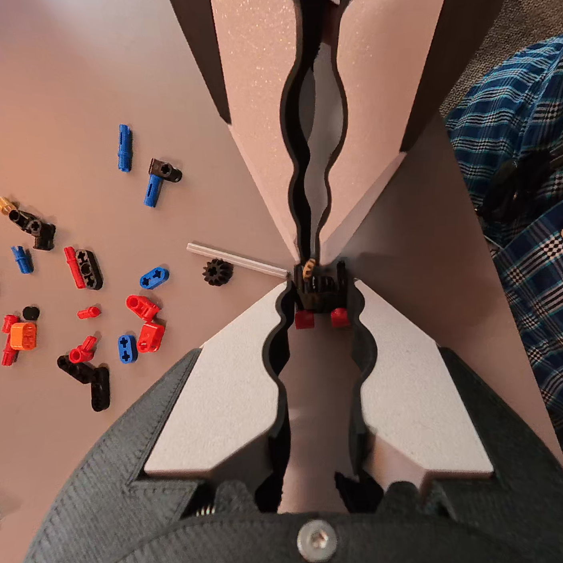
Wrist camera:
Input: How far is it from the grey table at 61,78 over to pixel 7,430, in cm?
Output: 20.6 cm.
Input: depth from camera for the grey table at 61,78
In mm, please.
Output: 218 mm.
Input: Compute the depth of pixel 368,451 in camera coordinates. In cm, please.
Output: 6.4 cm.
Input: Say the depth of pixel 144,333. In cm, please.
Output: 17.5 cm.
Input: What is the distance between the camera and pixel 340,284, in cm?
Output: 14.9 cm.
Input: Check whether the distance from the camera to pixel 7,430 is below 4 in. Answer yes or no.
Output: No.
